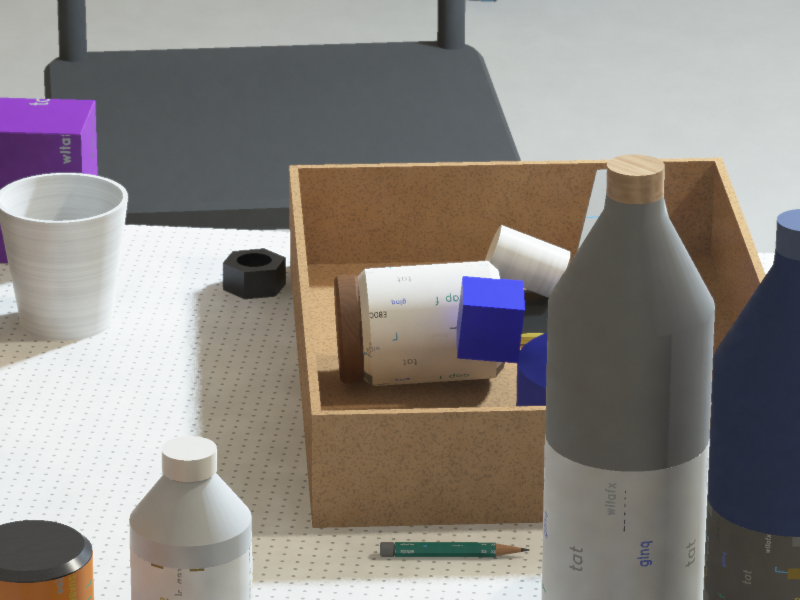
[request] For this image, determine the depth of the bottle located at x=190, y=531. (Unit: feet) Answer in a sentence.
[reply] The camera is 6.7 ft from the bottle located at x=190, y=531.
[request] The jar located at x=405, y=325 — depth? (Unit: feet) Tell me briefly.
[reply] Roughly 7.8 ft from the viewpoint.
[request] What distance is the cup located at x=63, y=251 from the camera at? (Unit: feet) Tell me briefly.
[reply] Roughly 8.1 ft.
[request] Let me know the depth of the surface at x=749, y=172. (Unit: feet) Answer in a sentence.
[reply] It's 15.5 ft away.
[request] Compute the norm of the vector from the bottle located at x=190, y=531 to the cylinder located at x=527, y=260. (Unit: feet) Tell me briefly.
[reply] approx 1.8 ft
[request] the surface at x=685, y=511 vs the cylinder located at x=527, y=260, which is further away
Answer in a sentence.
[reply] It's the cylinder located at x=527, y=260.
[request] Ranking the surface at x=31, y=60 and the surface at x=443, y=176 by distance from the camera, which comes out farther? Answer in a sentence.
[reply] I think the surface at x=31, y=60.
